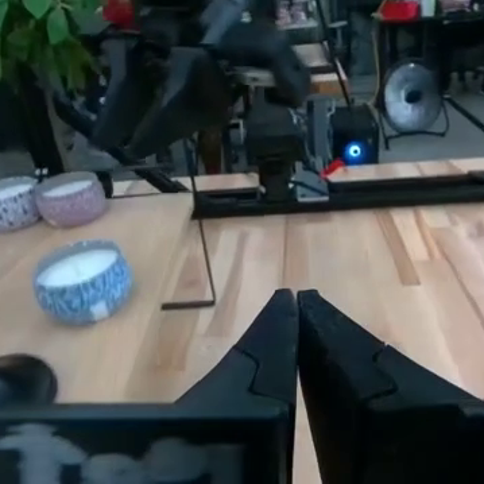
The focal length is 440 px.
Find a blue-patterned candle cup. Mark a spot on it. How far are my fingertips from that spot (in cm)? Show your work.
Where the fingertips would meet: pixel (304, 314), depth ≈ 10.9 cm
Blue-patterned candle cup: pixel (82, 277), depth ≈ 27.8 cm
Ahead = object depth − fingertip depth = 27.8 − 10.9 = 16.9 cm
Right of the fingertips ≈ -12.4 cm
Down from the fingertips ≈ 0.5 cm
Total distance = √(ahead² + right² + down²) = √(16.9² + (-12.4)² + 0.5²) = 21.0 cm
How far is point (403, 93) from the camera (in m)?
3.19
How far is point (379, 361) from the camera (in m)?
0.07
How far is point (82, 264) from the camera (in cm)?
29.0
